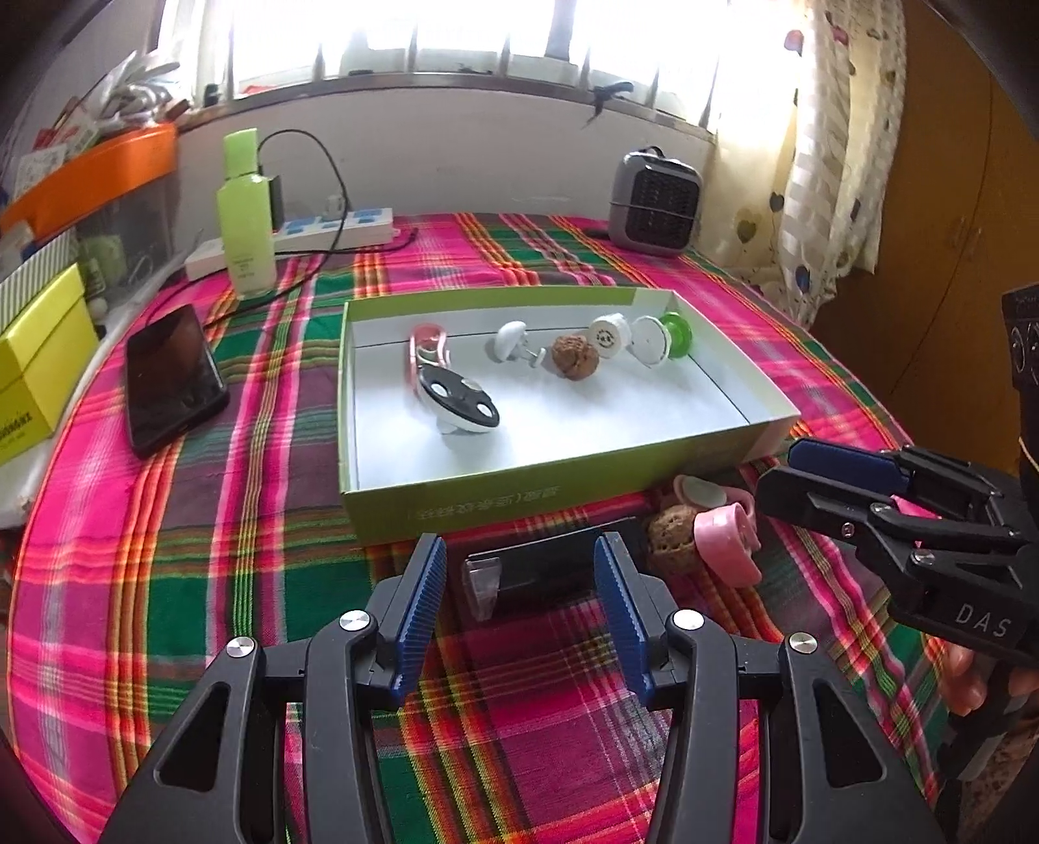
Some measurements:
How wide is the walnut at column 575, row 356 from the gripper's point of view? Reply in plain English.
29 mm or so.
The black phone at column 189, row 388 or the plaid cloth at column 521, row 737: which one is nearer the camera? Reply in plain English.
Closer: the plaid cloth
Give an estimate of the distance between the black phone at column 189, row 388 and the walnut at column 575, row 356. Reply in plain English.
About 243 mm.
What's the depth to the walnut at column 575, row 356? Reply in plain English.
227 mm or so.
